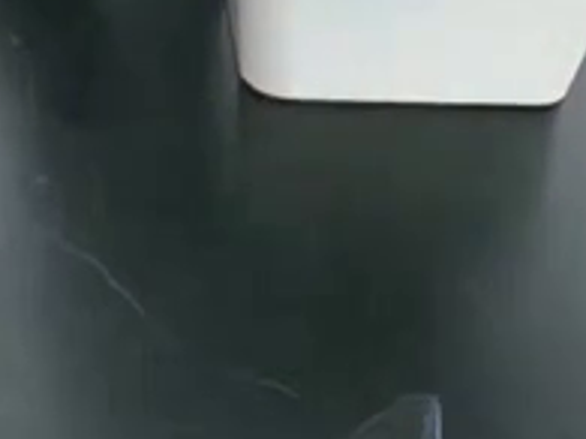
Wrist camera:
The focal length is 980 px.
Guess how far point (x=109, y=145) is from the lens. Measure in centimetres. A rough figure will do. I'd estimate 47 centimetres.
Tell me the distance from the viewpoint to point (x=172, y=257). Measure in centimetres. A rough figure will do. That's 42 centimetres.
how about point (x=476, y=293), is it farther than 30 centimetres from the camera yes
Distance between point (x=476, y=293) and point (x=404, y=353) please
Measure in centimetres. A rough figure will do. It comes to 5 centimetres.
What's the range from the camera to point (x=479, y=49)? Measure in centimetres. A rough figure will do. It's about 49 centimetres away.
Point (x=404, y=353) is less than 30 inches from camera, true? yes
